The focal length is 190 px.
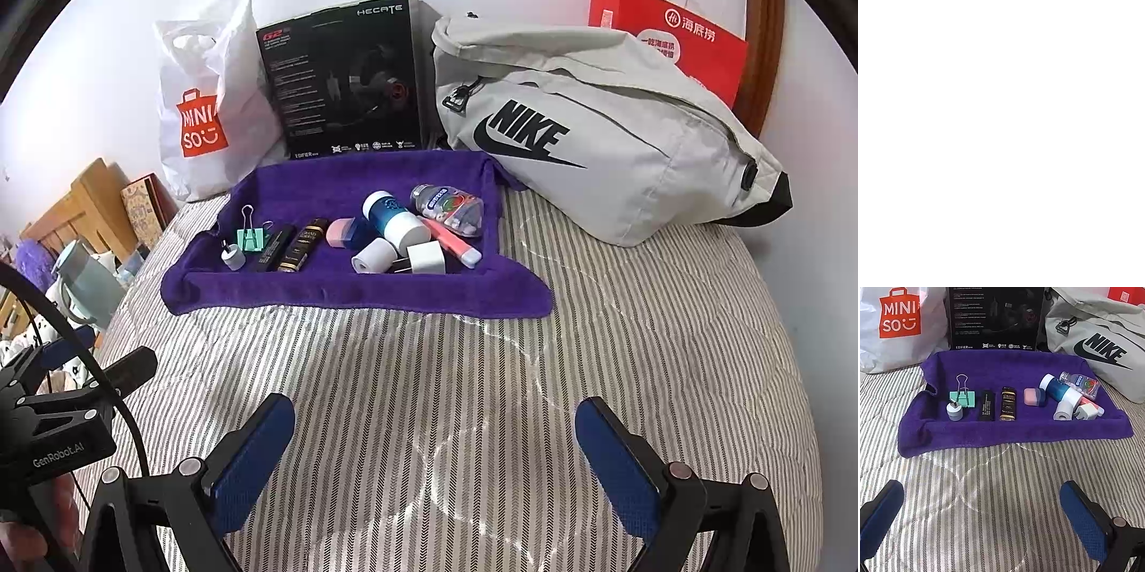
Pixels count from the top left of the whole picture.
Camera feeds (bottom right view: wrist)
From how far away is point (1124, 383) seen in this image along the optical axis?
357mm

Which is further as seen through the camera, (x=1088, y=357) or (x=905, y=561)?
(x=1088, y=357)

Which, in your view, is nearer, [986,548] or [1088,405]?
[986,548]

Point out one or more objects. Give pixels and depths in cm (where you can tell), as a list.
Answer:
- black headset box (996, 304): 34.5 cm
- white tape roll (1063, 411): 27.9 cm
- grey Nike bag (1113, 344): 33.0 cm
- black stick (987, 405): 29.4 cm
- red paper bag (1141, 301)
- purple towel (1015, 430): 25.1 cm

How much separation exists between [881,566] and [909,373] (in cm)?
37.1

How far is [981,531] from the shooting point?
0.19 meters

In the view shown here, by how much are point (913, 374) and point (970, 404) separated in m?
0.17

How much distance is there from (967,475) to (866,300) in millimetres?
389

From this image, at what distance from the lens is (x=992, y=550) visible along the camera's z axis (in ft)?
0.58

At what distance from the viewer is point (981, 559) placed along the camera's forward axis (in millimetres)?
168

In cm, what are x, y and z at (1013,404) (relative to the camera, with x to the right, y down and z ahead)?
(1.8, -4.0, 30.2)

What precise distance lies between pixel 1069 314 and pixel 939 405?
36.3 centimetres

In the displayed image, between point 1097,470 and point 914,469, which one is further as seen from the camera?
point 1097,470

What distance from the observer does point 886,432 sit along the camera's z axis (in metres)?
0.26

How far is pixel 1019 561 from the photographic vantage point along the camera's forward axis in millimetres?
170

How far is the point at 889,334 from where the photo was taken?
284mm

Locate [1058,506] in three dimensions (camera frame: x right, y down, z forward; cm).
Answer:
(7.2, 9.6, 21.6)

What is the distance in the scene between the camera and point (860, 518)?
60mm
